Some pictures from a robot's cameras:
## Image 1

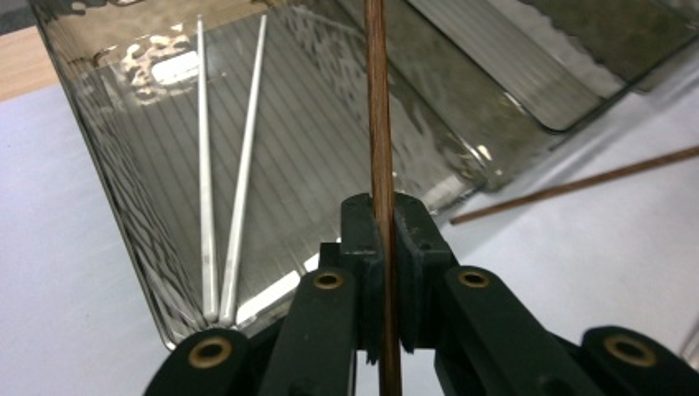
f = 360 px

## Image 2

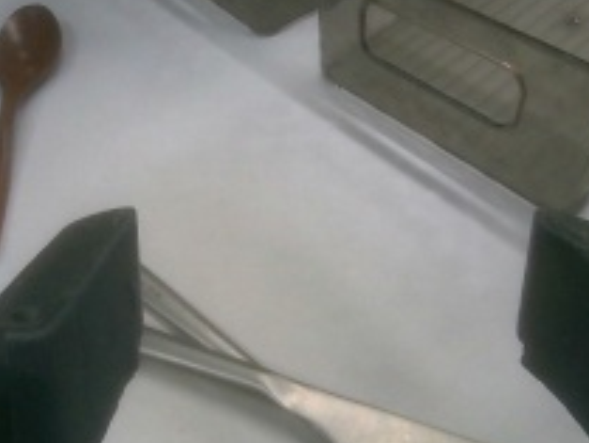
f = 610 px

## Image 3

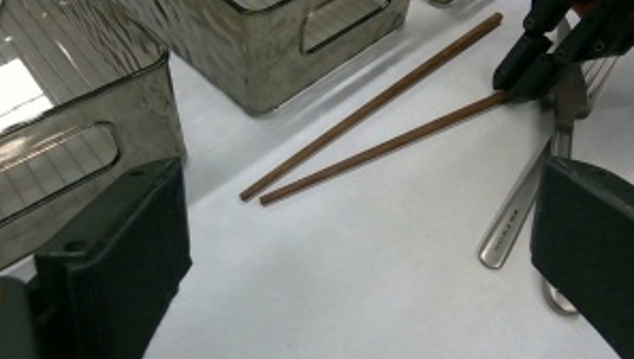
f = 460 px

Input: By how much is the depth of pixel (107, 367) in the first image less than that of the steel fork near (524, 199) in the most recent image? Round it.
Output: 7 centimeters.
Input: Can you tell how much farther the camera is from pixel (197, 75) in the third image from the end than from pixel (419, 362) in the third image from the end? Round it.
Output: 7 centimeters.
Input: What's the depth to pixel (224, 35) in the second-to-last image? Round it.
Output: 36 centimeters.
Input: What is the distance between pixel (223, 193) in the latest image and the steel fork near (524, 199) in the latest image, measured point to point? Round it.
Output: 17 centimeters.
